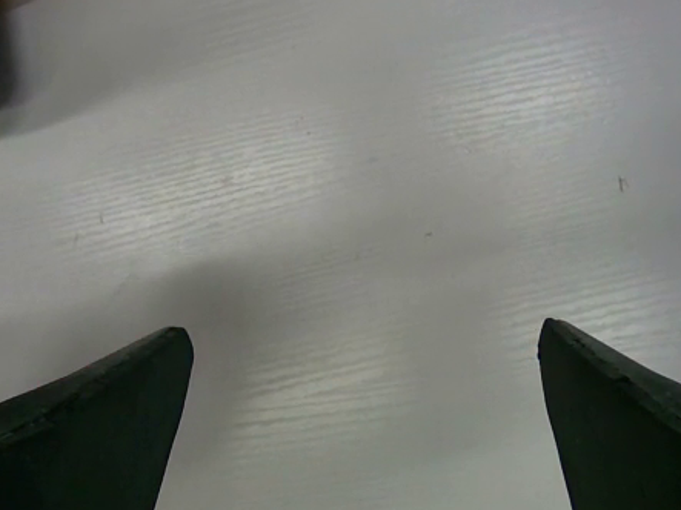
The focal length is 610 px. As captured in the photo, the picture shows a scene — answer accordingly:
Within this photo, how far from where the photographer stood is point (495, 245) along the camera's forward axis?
0.931 ft

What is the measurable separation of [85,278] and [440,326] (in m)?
0.184

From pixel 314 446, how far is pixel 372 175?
141 millimetres

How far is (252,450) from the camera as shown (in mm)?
319

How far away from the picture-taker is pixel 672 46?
0.259 metres

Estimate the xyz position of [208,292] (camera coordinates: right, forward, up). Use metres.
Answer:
(-0.066, 0.312, -0.019)

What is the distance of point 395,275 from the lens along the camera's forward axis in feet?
0.965

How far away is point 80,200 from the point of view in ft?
1.044

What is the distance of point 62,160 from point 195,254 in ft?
0.274

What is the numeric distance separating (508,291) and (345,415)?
103 mm

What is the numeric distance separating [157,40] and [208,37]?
0.026 meters

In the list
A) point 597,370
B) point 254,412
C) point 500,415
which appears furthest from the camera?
point 254,412

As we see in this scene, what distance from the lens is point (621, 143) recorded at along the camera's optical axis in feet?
0.879

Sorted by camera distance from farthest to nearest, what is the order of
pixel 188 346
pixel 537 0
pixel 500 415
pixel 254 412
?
pixel 254 412 > pixel 500 415 > pixel 537 0 > pixel 188 346

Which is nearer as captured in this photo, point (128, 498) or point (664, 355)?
point (128, 498)

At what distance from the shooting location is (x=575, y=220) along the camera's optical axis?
0.276 metres

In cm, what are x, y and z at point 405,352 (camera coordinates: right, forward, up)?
(3.2, 29.8, -4.8)

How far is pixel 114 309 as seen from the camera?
0.323 meters

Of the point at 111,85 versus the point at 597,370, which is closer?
the point at 597,370

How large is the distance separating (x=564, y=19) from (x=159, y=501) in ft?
1.043

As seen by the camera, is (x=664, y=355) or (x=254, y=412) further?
(x=254, y=412)

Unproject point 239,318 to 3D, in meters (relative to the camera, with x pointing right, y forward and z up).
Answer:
(-0.051, 0.311, -0.032)

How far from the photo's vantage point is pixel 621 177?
270 millimetres
